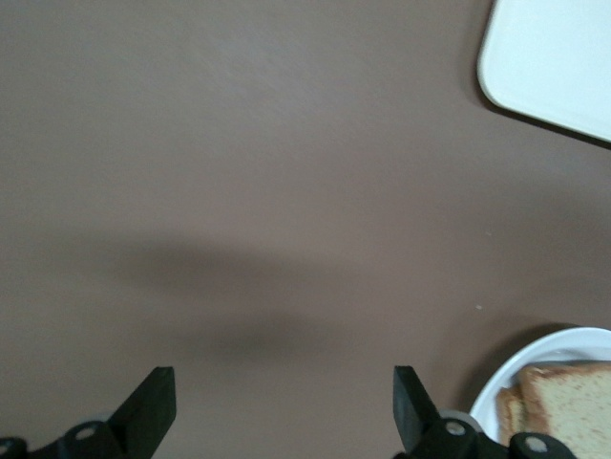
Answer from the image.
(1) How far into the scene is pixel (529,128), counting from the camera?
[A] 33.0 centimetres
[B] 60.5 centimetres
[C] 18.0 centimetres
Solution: A
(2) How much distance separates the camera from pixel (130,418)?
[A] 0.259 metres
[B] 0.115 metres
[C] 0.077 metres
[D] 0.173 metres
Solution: B
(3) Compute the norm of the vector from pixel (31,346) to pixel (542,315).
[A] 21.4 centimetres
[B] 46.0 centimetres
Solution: B
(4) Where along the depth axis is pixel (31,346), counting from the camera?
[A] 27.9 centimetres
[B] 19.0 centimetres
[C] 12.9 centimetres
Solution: A
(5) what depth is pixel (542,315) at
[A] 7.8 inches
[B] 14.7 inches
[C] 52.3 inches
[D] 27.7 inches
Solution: B
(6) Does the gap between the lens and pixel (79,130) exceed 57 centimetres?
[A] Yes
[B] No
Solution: B
